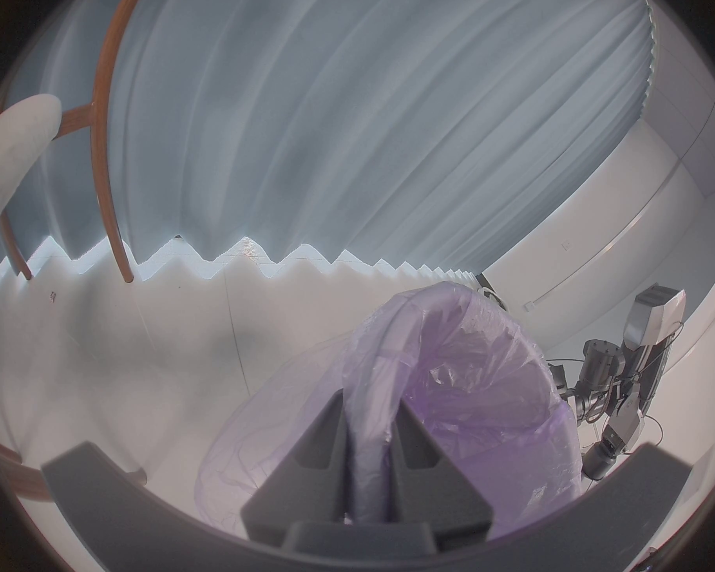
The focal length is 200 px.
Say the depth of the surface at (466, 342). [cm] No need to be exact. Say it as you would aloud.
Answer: Seventeen centimetres
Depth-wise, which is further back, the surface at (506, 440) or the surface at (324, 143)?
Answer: The surface at (324, 143)
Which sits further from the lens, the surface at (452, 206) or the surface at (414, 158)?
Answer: The surface at (452, 206)
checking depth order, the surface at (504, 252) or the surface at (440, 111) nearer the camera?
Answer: The surface at (440, 111)
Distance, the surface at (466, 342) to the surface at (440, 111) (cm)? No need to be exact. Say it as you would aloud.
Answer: Fifty-two centimetres
